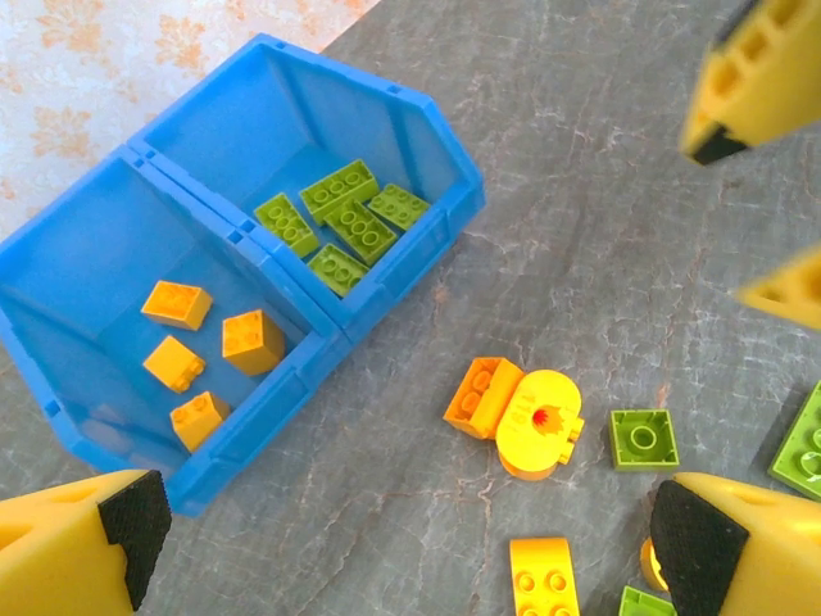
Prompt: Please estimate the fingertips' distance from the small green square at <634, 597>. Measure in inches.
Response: Approximately 9.0 inches

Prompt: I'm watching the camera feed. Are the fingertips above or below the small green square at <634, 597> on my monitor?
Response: Above

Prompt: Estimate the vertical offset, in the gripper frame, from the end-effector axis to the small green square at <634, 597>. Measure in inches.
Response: Down: 6.7 inches

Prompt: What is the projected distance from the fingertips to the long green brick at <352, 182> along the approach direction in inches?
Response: Approximately 15.2 inches

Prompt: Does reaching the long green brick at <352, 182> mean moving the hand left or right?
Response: Left

